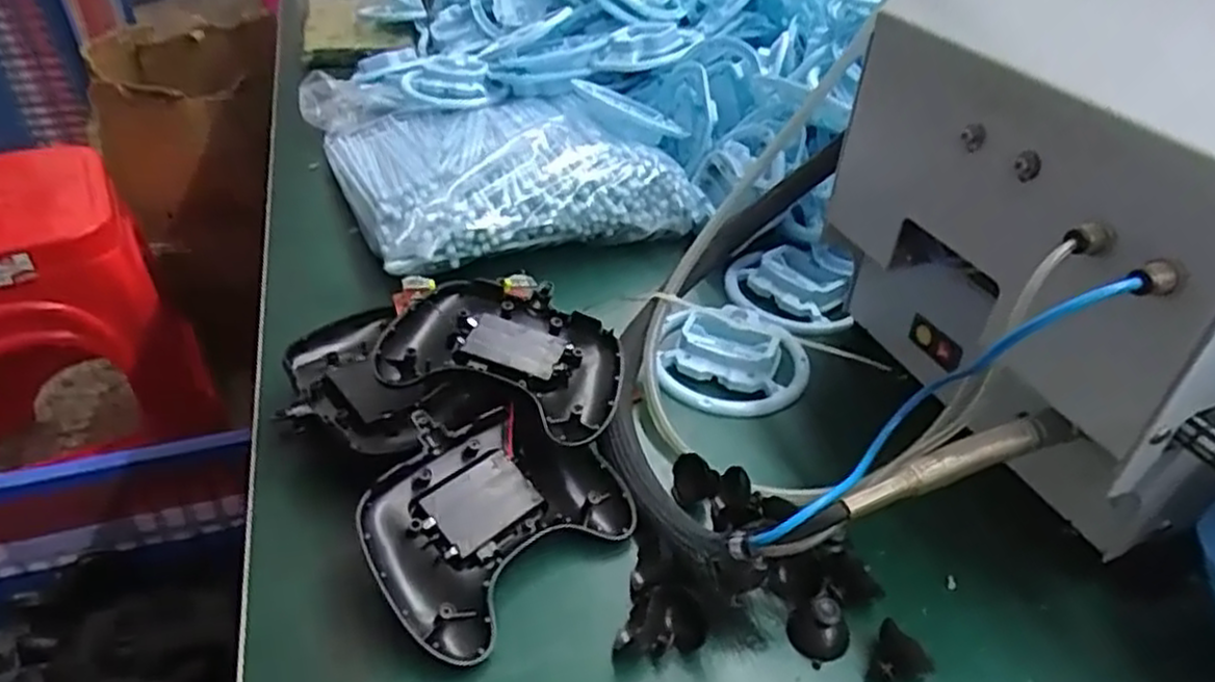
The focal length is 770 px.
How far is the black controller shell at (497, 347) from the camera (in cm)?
42.7
